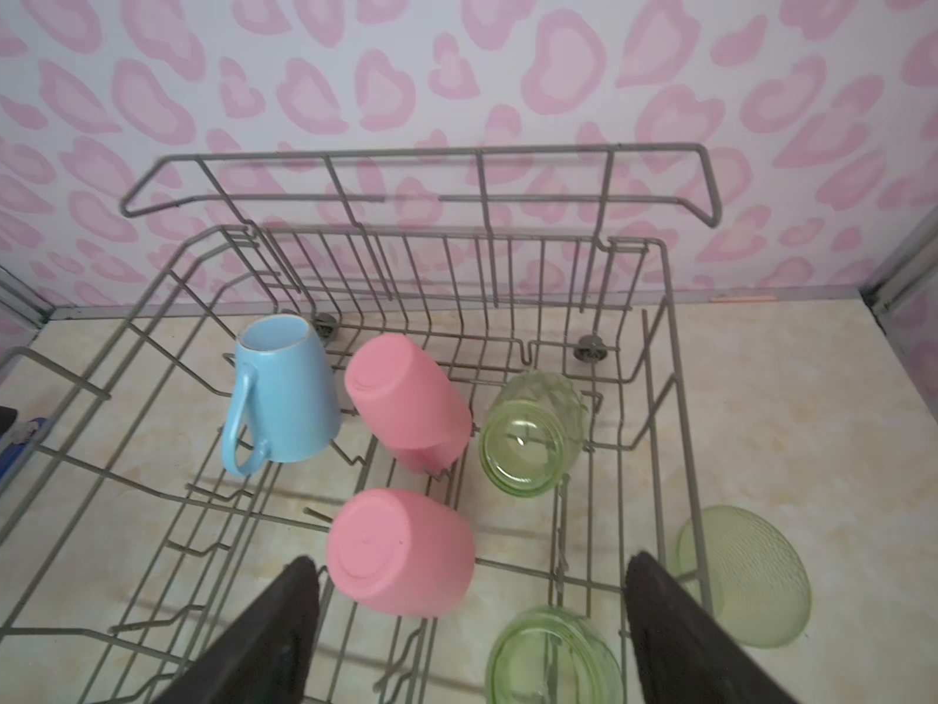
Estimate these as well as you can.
Operator: How far must I translate sideways so my jaws align with the light-blue mug at (284, 396)? No need to be exact.
Robot: 146 mm to the left
Operator: 350 mm forward along the gripper axis — would that still leave it short of the light-blue mug at (284, 396)? Yes or no?
Robot: No
